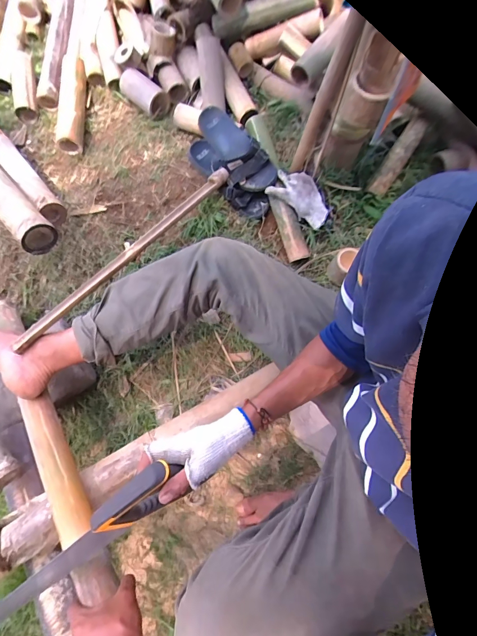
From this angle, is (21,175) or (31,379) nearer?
(31,379)

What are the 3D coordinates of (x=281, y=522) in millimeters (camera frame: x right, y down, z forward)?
(51, 243, 399)

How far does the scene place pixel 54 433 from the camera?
626 millimetres

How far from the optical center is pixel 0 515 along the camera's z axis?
73.9cm

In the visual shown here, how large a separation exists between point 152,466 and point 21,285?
0.691 meters

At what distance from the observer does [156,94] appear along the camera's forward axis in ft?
3.144

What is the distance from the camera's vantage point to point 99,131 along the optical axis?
1.033 meters

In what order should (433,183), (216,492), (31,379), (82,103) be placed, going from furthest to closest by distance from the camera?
(82,103)
(216,492)
(31,379)
(433,183)

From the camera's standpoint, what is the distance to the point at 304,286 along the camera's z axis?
61.0cm

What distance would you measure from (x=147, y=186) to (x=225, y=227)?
0.822 ft

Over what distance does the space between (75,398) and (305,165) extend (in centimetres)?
87.0

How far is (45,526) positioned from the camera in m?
0.585

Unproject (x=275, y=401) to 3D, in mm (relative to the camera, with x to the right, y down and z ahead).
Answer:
(55, 122, 494)

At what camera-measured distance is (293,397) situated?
505 millimetres

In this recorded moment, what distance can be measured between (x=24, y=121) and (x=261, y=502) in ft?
4.175

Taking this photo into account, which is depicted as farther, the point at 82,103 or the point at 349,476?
the point at 82,103

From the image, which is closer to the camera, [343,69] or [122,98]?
[343,69]

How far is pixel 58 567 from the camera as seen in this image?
49.8cm

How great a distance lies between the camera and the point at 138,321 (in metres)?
0.638

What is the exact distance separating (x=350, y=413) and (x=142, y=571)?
22.90 inches

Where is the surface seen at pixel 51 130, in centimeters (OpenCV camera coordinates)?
(-57.2, -57.2, 102.7)

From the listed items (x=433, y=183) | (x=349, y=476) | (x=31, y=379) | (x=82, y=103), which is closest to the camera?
(x=433, y=183)

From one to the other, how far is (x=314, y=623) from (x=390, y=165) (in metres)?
1.049
